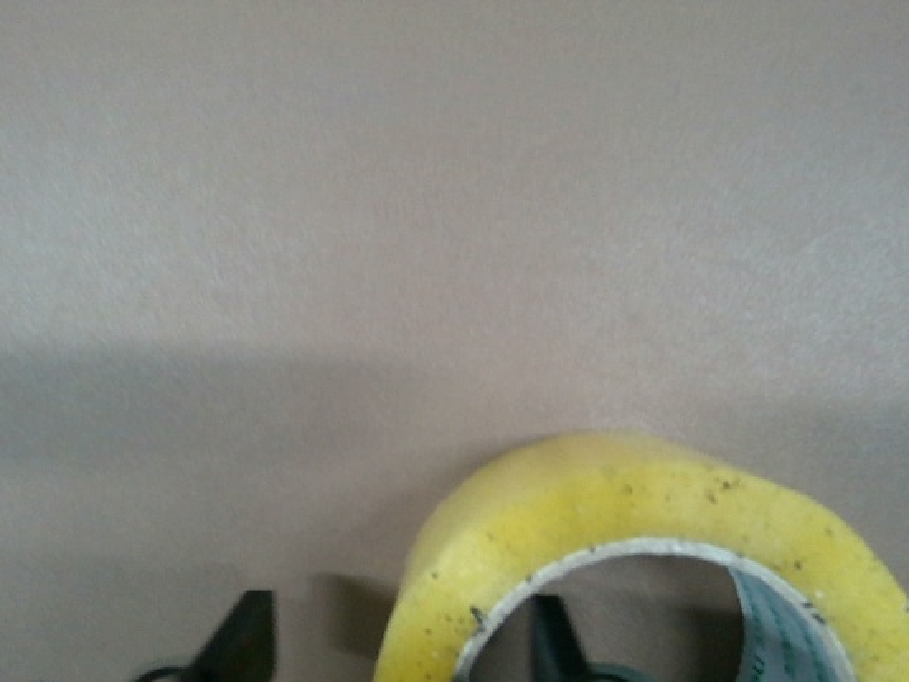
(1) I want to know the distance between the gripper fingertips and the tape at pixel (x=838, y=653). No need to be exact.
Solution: About 10cm
